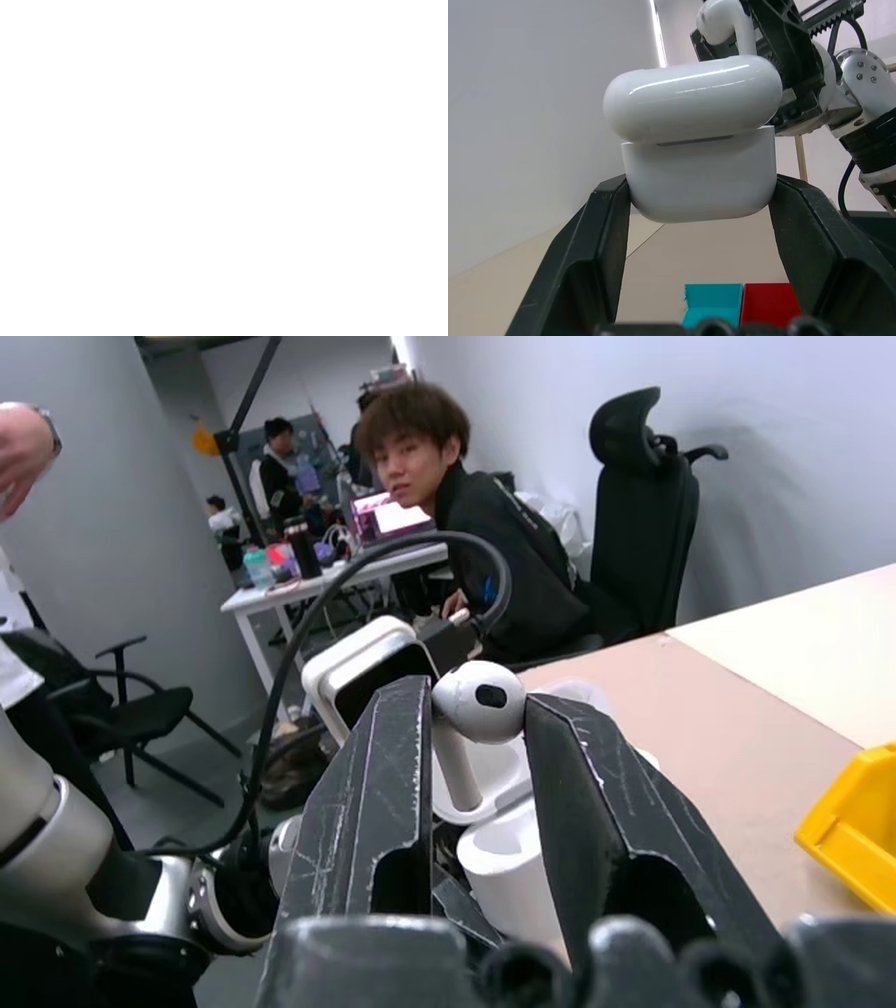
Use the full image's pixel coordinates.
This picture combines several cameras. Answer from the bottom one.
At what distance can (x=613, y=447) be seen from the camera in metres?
1.17

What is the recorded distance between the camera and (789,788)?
1.311 feet

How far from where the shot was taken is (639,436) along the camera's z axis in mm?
1090

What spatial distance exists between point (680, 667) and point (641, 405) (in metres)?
0.72

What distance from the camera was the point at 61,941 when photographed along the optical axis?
0.30m

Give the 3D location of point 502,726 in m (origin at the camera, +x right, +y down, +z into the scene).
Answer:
(0.011, 0.010, 0.099)

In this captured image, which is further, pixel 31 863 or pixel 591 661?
pixel 591 661

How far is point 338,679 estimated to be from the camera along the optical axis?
20.3cm

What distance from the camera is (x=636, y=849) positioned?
0.06 metres

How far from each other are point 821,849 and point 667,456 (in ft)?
3.21

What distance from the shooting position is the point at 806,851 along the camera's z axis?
0.34 meters

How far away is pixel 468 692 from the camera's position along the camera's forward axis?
0.10m

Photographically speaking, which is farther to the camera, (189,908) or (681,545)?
(681,545)

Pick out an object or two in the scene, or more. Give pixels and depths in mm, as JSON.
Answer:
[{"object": "tiny glossy white stemmed earbud", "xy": [477, 703], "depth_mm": 99}]

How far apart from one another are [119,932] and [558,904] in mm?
320

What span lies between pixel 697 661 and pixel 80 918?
1.982 ft

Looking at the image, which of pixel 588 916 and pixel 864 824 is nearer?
pixel 588 916

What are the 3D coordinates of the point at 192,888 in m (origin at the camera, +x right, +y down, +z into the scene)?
(-0.147, 0.128, 0.325)
